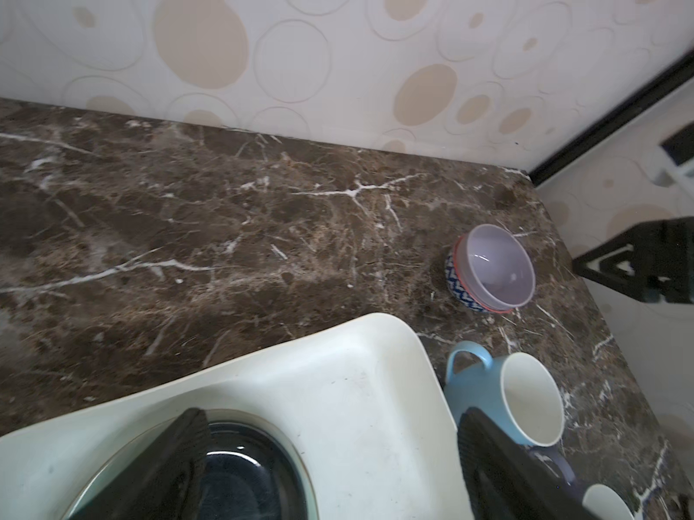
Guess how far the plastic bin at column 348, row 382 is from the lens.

33.9 cm

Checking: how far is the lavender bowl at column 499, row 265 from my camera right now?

45.9 cm

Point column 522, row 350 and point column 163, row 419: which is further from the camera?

point column 522, row 350

